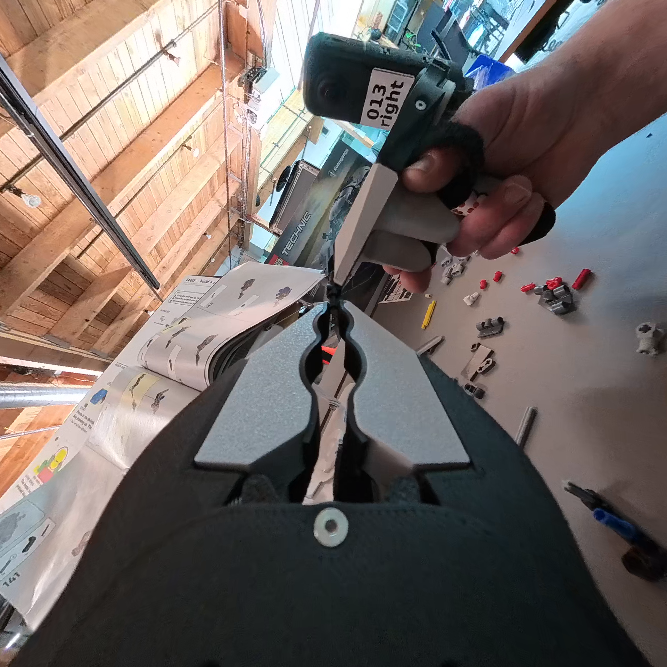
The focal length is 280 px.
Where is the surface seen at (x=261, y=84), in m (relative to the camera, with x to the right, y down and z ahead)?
(-0.986, -3.417, 3.847)

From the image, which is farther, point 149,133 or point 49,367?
point 149,133

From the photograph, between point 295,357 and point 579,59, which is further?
point 579,59

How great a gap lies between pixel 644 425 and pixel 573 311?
8.8cm

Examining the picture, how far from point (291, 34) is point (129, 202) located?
12.064ft

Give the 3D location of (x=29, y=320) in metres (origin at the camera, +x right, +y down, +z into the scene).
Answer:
(-3.644, -0.152, 3.356)

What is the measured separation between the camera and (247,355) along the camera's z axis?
0.354 m

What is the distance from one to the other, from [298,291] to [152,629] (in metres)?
0.382

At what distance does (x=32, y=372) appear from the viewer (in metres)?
3.139

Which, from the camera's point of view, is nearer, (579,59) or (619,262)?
(579,59)

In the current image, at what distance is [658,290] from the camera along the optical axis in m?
0.155

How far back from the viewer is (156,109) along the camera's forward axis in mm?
3458

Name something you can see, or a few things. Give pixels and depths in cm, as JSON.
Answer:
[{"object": "grey table", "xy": [595, 379], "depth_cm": 16.0}]

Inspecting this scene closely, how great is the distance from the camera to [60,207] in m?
2.964

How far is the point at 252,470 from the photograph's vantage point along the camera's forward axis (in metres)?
0.062

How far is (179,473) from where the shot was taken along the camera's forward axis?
61 millimetres

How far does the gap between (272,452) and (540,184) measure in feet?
0.735

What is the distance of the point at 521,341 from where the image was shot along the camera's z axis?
0.720 feet
